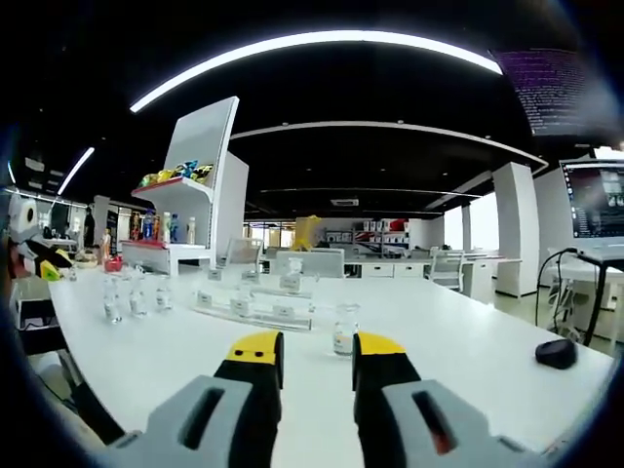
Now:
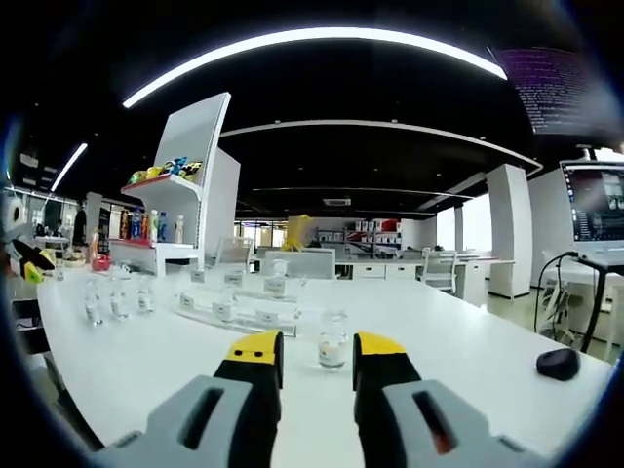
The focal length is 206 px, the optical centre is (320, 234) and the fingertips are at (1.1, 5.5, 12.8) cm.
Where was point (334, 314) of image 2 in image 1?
[348, 306]
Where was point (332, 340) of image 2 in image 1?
[346, 330]
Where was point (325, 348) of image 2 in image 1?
[340, 337]
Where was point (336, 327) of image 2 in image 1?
[351, 316]
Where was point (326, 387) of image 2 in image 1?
[340, 372]
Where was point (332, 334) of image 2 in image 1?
[347, 324]
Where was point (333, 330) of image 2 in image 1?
[348, 319]
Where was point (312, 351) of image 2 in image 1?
[327, 341]
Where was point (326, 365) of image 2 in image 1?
[340, 352]
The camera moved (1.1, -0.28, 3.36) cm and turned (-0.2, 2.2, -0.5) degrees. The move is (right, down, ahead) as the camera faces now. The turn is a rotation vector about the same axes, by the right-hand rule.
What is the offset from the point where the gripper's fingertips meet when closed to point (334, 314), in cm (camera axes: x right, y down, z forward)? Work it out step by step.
Same point in image 1: (348, 306)
Lens distortion: small
Without the rotation = (348, 306) rotated by (0.2, -2.2, 0.5) degrees = (339, 305)
Shift in y = 305 - 314 = -9 px, too small to triangulate
Depth by eye ≈ 28.6 cm
Right of the camera ≈ 2.1 cm
Down from the camera ≈ 11.9 cm
From the fingertips = (right, down, depth) - fingertips = (2.1, 11.9, 28.6) - (1.1, 5.5, 12.8) = (1.0, 6.4, 15.8) cm
If I closed now, would that point be between the fingertips? no
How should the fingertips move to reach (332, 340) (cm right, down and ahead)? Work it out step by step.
Same point in image 1: (346, 330)
Lens distortion: too large to triangulate
Depth by eye ≈ 27.2 cm
Right of the camera ≈ 1.8 cm
Down from the camera ≈ 15.6 cm
From the fingertips = (right, down, depth) - fingertips = (1.8, 15.6, 27.2) - (1.1, 5.5, 12.8) = (0.7, 10.1, 14.4) cm
If I closed now, would that point be between the fingertips? no
